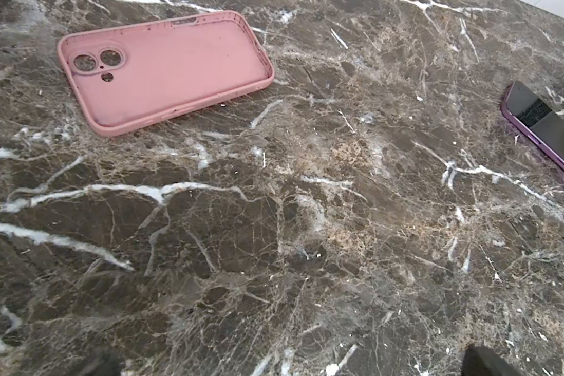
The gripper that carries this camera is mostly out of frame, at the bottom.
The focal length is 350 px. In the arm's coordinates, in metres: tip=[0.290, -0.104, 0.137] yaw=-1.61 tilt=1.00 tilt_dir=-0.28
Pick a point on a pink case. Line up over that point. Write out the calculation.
Pink case: at (166, 70)
Going straight down, the gripper lands at: (211, 372)
Gap right in the picture ~ -0.055 m
Gap up in the picture ~ 0.191 m
Picture right, in the arm's axes = (cos(yaw), sin(yaw)) = (cos(-1.61), sin(-1.61)) = (-0.039, -0.999)
Picture up, in the arm's axes = (-sin(yaw), cos(yaw)) = (0.999, -0.039)
Move = gap right * picture right + gap up * picture up = -0.055 * (-0.039, -0.999) + 0.191 * (0.999, -0.039) = (0.193, 0.047) m
Goal = tip + move = (0.290, -0.104) + (0.193, 0.047) = (0.483, -0.057) m
Distance to move = sqrt(0.193**2 + 0.047**2) = 0.199 m
Lined up to begin with (within 0.02 m)? 0.199 >= 0.02, so no
